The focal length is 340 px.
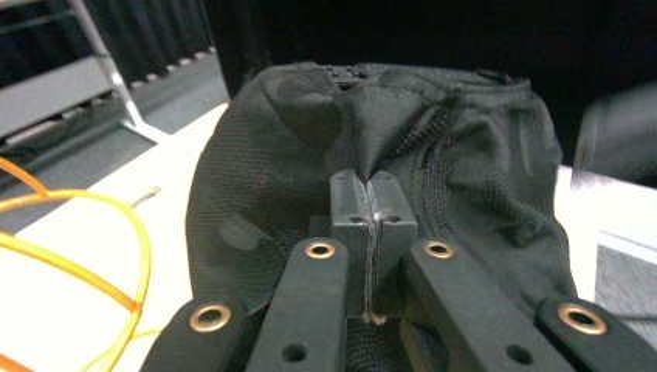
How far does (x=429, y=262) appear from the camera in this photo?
0.070 m

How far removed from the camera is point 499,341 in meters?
0.051

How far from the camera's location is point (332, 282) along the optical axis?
64 mm

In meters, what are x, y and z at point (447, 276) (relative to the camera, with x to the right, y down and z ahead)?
(0.023, 0.018, 0.065)

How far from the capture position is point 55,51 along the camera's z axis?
1460 millimetres

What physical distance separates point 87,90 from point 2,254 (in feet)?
4.679

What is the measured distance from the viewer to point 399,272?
8.5 centimetres

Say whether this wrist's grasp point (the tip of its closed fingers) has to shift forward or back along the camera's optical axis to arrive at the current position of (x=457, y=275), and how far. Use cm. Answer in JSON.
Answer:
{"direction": "back", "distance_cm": 4.8}

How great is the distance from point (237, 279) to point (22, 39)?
6.035 feet

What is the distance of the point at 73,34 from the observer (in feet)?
4.841

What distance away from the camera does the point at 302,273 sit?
0.220 feet

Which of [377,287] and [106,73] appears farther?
[106,73]

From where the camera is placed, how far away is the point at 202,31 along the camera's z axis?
2.336 m

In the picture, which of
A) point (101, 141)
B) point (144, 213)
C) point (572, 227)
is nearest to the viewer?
point (572, 227)

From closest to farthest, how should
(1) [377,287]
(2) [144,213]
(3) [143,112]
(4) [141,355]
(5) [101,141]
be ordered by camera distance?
(1) [377,287] < (4) [141,355] < (2) [144,213] < (5) [101,141] < (3) [143,112]

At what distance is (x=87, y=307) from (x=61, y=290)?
0.147 ft

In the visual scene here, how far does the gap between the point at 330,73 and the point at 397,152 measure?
0.053 meters

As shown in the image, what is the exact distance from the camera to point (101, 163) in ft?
5.266

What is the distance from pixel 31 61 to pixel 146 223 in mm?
1538

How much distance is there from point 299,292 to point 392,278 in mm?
32

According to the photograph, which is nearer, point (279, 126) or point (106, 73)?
point (279, 126)

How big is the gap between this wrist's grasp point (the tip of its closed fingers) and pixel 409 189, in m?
0.021

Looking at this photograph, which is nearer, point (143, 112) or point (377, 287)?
point (377, 287)

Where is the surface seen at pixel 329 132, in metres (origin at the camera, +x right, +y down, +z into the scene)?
(0.000, -0.020, 0.126)

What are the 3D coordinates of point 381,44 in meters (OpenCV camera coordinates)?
(0.159, -0.426, 1.004)

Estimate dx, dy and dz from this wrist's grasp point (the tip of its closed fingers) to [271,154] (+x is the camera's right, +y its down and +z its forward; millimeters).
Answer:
(-31, -20, 14)

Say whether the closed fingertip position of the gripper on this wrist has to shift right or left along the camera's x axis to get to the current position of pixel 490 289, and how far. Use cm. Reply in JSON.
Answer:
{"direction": "right", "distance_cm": 2.0}
